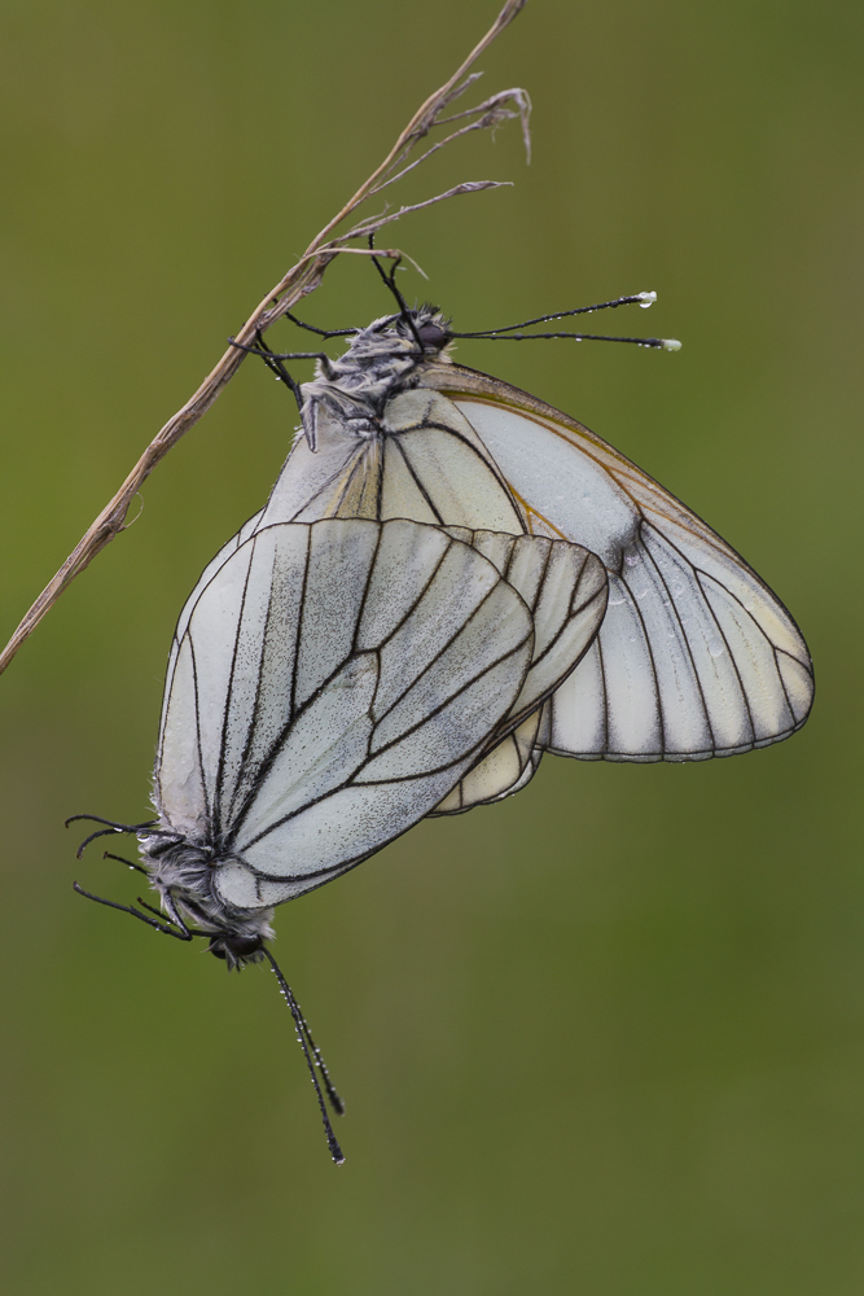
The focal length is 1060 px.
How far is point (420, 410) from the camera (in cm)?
7.1
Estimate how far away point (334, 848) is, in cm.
6.8
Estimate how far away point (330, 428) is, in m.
0.070
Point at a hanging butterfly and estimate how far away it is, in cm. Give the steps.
Position in the image: (340, 710)
Edge pixels: (137, 918), (516, 534)
Span in pixels = √((516 − 137)² + (918 − 534)²) = 540 px
Real span ≈ 3.5 cm
Distance from the camera = focal length × real span / span in pixels = 1060 × 3.5 / 540 = 6.9 cm
